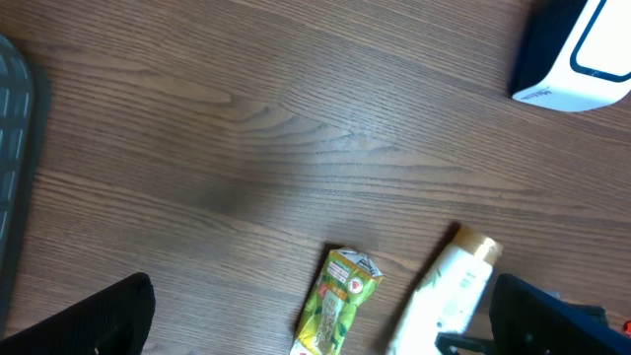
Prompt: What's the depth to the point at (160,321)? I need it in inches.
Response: 13.7 inches.

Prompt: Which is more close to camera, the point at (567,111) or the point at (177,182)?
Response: The point at (177,182).

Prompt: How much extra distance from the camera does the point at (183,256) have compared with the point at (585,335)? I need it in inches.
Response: 11.1 inches.

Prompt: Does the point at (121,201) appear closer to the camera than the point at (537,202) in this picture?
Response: Yes.

